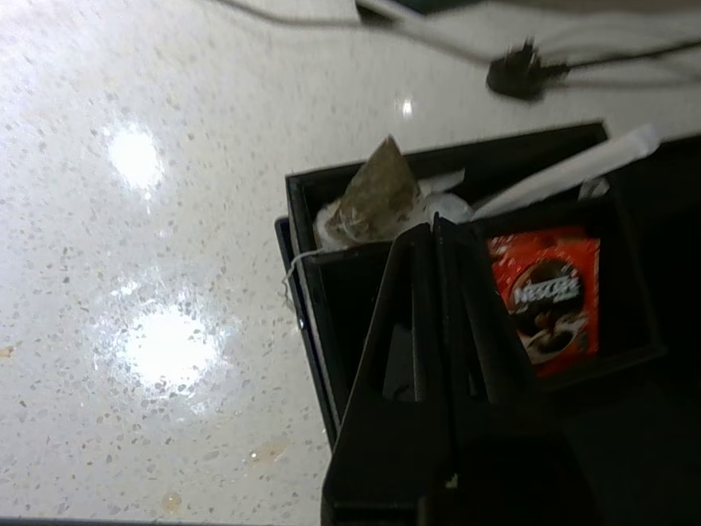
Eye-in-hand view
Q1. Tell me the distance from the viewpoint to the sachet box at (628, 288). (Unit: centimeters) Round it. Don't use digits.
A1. Twenty-five centimetres.

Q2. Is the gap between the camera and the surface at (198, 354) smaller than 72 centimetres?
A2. Yes.

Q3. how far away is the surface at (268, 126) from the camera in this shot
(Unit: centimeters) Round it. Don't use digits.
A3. Thirty-four centimetres.

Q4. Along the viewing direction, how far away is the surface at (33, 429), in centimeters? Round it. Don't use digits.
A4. Twenty-seven centimetres.

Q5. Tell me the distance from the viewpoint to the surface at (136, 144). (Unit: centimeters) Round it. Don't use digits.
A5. Thirty-two centimetres.

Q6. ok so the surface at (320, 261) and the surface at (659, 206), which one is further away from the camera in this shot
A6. The surface at (659, 206).

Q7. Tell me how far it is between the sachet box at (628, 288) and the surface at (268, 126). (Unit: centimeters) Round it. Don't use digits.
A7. Twenty-four centimetres.

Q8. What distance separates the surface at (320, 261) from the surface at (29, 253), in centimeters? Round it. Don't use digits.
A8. Eighteen centimetres.

